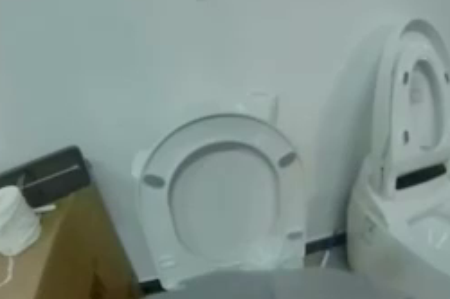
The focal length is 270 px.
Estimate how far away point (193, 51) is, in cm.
66.8
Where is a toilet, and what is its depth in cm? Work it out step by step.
Position in the image: (220, 193)
Edges: (140, 209), (301, 182)
Size in pixels = √((301 - 140)² + (209 - 182)²) = 163 px
Physical size ≈ 34.0 cm
Distance = focal length · physical size / size in pixels = 270 · 34.0 / 163 = 56.3 cm
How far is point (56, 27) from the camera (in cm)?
52.4
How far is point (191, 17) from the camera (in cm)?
62.3
